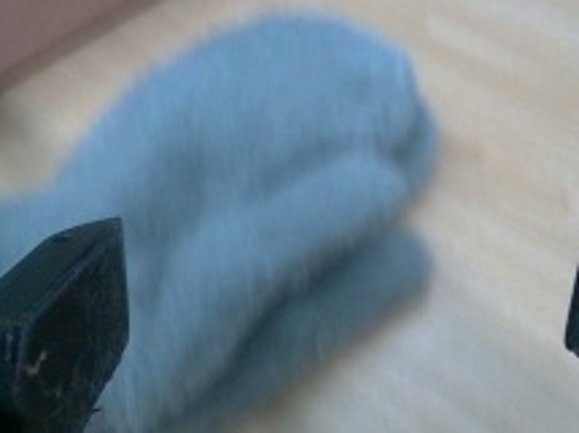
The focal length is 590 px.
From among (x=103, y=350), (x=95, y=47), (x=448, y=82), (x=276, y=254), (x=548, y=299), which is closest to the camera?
(x=103, y=350)

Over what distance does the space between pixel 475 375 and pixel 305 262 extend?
0.235ft

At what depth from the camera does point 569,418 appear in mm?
187

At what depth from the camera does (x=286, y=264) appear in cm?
17.9

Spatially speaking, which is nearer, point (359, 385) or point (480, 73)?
point (359, 385)

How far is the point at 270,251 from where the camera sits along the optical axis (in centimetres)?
17.8

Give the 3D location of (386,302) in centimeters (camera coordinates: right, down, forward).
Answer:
(3.3, 3.0, 20.2)

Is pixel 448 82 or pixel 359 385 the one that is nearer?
pixel 359 385

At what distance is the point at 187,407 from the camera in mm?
179

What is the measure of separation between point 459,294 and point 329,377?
0.06 meters

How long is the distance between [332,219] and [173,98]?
0.216 feet

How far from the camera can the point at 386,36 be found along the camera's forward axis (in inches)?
12.16

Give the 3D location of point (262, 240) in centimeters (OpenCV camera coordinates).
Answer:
(-0.8, 0.7, 17.9)

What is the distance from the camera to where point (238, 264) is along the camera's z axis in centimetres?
17.6

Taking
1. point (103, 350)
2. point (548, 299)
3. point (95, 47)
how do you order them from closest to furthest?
1. point (103, 350)
2. point (548, 299)
3. point (95, 47)

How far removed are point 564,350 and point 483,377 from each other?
1.22 inches

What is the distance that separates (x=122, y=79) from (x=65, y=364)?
244mm

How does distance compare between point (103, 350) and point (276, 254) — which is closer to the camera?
point (103, 350)

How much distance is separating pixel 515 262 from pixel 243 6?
0.21m

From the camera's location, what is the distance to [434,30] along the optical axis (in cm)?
31.1

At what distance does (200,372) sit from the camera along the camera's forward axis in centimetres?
17.3

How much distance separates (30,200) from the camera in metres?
0.18

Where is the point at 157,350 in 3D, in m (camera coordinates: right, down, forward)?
(-0.039, 0.040, 0.172)
